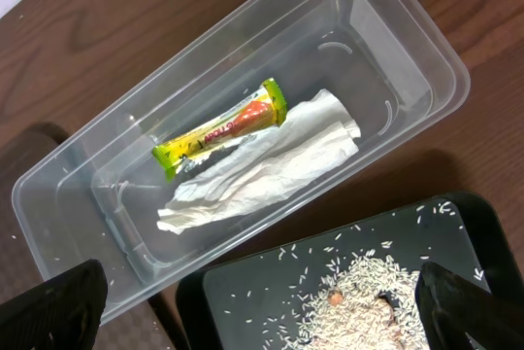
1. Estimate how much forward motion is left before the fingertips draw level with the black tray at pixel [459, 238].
Roughly 15.0 centimetres.
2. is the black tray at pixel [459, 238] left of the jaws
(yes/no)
no
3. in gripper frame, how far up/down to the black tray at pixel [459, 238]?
Down: 9.1 centimetres.
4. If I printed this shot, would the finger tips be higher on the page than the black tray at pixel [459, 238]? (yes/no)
No.
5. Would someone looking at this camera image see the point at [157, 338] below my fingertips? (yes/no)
Yes.
